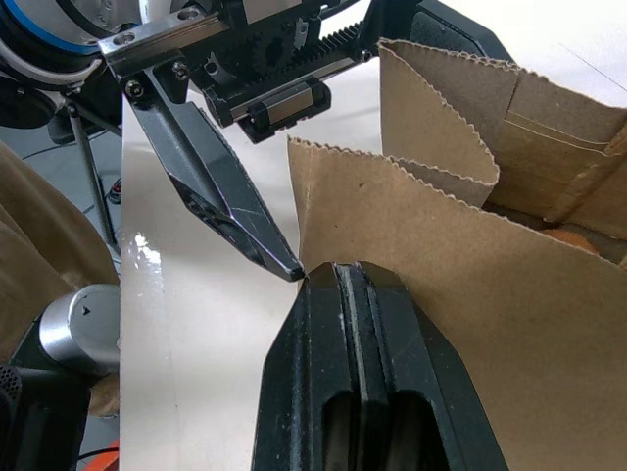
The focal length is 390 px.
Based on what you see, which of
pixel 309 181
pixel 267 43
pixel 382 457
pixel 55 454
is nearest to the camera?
pixel 382 457

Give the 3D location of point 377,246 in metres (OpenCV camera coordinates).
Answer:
(0.017, 0.003, 0.093)

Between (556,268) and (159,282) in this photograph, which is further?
(159,282)

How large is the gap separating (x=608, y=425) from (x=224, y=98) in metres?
0.141

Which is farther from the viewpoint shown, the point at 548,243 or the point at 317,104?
the point at 317,104

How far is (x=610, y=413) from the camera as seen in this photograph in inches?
3.38

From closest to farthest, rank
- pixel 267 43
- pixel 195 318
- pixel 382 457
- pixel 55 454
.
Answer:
1. pixel 382 457
2. pixel 267 43
3. pixel 195 318
4. pixel 55 454

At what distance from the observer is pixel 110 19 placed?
20.6 cm

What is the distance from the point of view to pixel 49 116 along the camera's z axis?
27.2cm

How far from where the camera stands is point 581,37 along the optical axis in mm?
327

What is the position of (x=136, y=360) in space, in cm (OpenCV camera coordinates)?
(-9.2, 6.8, 21.0)

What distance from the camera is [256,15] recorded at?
120mm

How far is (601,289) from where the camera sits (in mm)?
73

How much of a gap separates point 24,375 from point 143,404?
7.19 inches

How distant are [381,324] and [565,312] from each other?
0.040 meters

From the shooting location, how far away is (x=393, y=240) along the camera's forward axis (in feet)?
0.297

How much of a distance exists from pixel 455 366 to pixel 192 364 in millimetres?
171

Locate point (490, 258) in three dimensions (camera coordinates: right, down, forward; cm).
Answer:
(3.7, 0.5, 7.8)

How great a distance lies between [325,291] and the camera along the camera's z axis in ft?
0.241

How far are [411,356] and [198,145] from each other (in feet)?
0.256

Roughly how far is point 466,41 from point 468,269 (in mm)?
74

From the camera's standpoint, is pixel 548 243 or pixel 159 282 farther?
pixel 159 282

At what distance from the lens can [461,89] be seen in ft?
0.370
